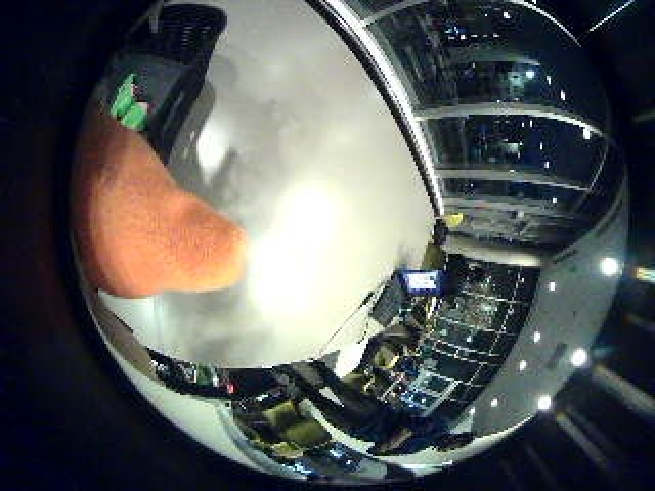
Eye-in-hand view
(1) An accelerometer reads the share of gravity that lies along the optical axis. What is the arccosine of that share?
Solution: 44 degrees
